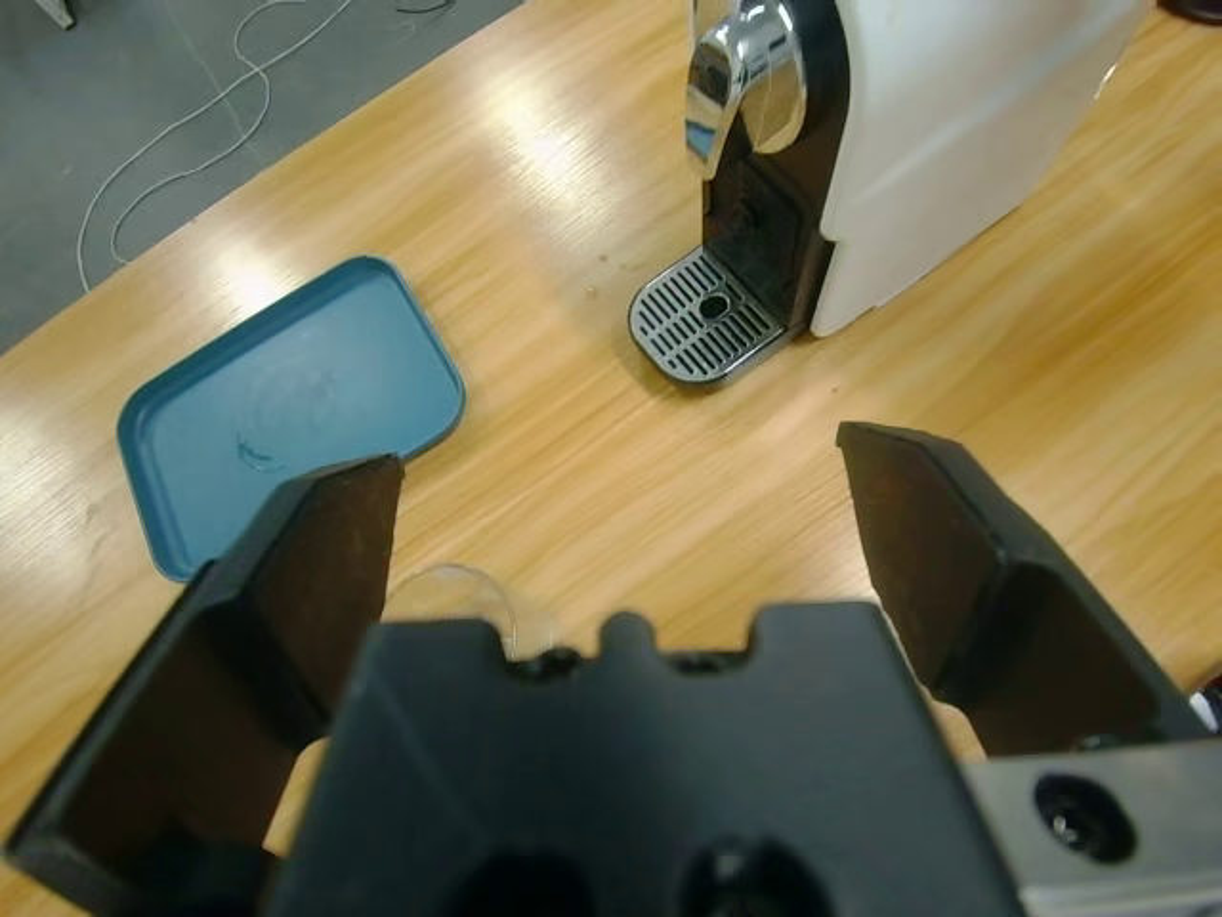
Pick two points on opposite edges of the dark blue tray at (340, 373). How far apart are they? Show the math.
Physical span ≈ 24.2 cm
Opposite edges: (132, 492), (432, 329)
Span in pixels = √((432 - 132)² + (492 - 329)²) = 341 px
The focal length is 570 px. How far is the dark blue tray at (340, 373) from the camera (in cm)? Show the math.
Distance = focal length · physical span / span in pixels = 570 · 24.2 / 341 = 40.5 cm
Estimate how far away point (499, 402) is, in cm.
39.1
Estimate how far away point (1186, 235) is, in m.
0.356
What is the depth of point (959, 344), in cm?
35.8
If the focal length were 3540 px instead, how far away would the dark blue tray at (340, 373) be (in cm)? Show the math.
Distance = focal length · physical span / span in pixels = 3540 · 24.2 / 341 = 251.2 cm
